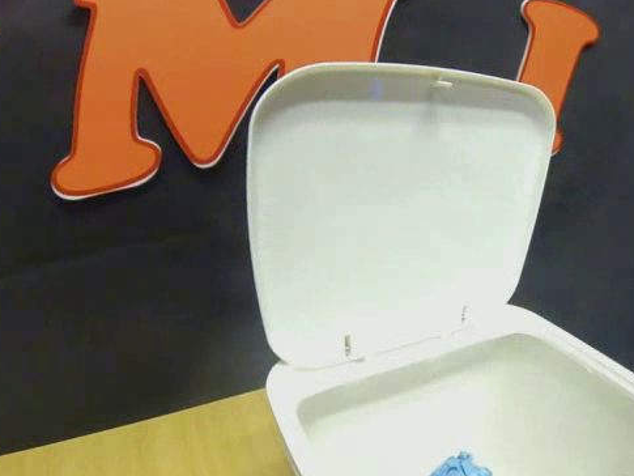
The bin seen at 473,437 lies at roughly 35.9 centimeters from the camera.
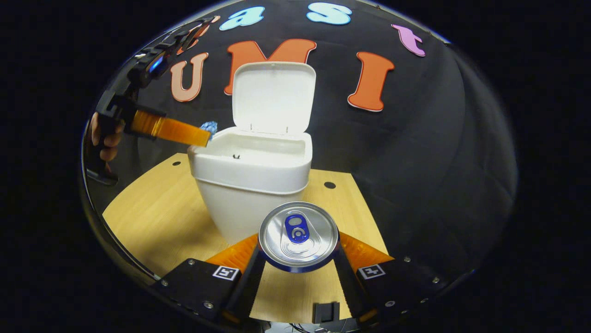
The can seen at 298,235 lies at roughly 11.6 centimeters from the camera.
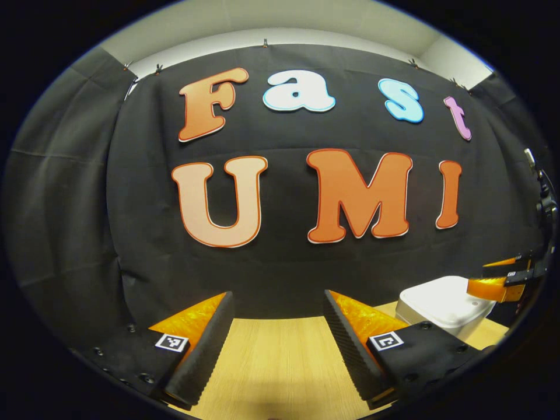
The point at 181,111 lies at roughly 55.6 centimeters from the camera.
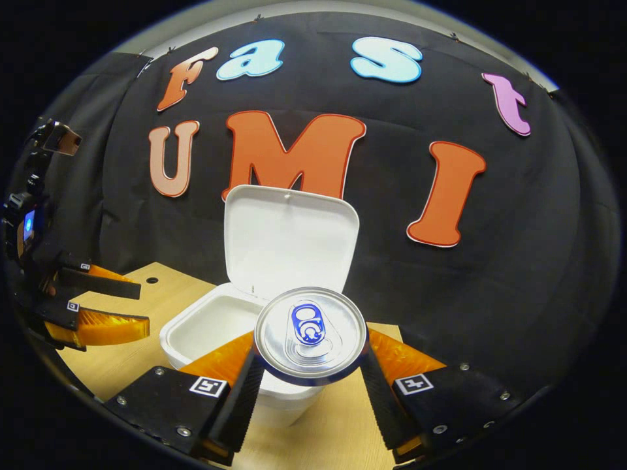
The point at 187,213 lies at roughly 57.8 centimeters from the camera.
